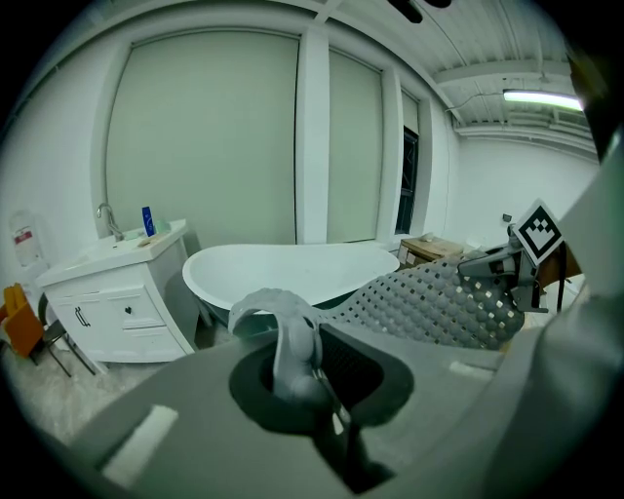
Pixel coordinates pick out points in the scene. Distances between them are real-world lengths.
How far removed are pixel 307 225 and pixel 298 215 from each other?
0.120m

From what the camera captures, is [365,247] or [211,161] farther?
[365,247]

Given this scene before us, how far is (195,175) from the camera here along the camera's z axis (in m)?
0.751

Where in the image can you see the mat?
[439, 302]

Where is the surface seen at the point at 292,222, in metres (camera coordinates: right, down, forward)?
(-0.174, -0.225, 1.160)

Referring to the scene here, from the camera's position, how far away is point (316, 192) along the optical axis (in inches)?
39.90

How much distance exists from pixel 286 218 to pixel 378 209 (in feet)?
3.270

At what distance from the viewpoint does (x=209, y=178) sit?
31.49 inches

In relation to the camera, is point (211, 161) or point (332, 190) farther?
point (332, 190)

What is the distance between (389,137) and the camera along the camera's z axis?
115.6 cm

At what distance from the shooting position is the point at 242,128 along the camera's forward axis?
2.523ft

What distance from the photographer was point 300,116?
2.699ft

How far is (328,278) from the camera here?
3.818ft

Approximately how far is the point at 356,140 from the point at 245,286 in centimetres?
145.4

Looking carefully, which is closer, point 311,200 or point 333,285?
point 311,200

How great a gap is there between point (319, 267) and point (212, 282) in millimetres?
731

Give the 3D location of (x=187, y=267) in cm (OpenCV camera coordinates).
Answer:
(-47.9, 6.4, 45.9)

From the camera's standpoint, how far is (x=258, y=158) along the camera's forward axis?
89.4 cm
